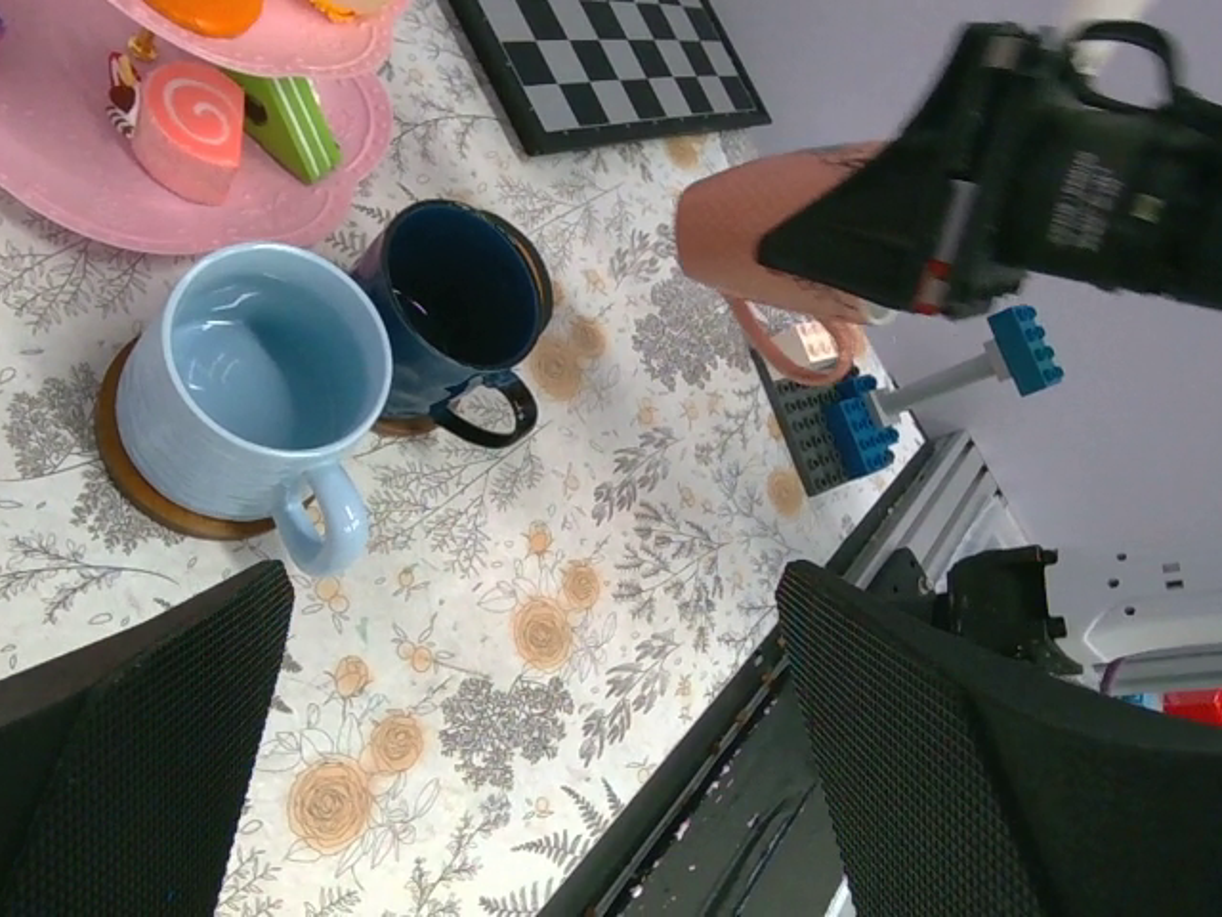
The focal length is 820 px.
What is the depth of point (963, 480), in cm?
80.4
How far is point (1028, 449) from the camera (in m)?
0.806
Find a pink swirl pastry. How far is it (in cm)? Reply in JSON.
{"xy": [189, 119], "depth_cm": 39.2}
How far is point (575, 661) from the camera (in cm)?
47.3
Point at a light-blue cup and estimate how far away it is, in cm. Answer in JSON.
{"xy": [262, 363], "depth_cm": 39.7}
